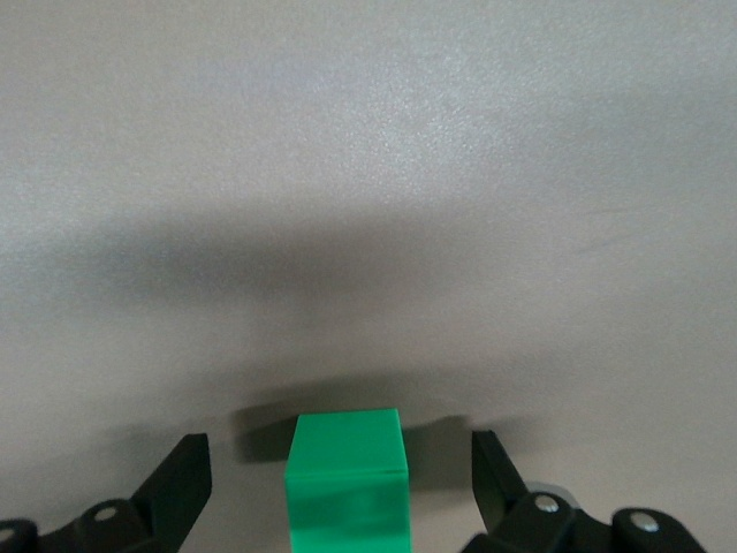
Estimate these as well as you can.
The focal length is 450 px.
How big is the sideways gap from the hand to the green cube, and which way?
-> right 0.4 cm
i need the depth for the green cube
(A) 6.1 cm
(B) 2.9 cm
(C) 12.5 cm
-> C
